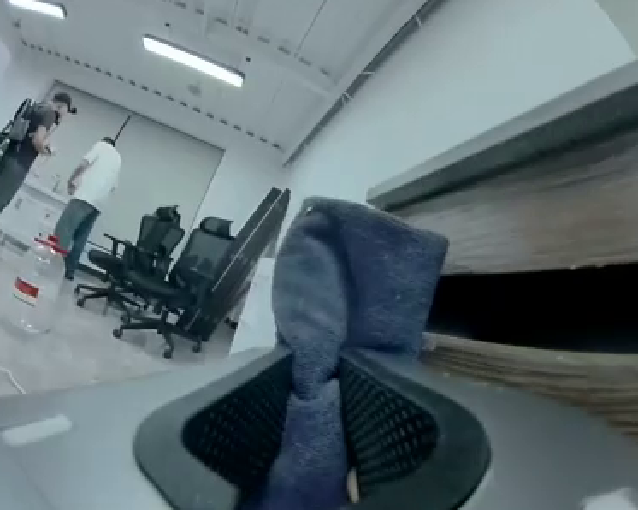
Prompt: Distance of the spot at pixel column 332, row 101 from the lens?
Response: 2248 millimetres.

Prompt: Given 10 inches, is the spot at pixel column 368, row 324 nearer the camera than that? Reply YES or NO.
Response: YES.

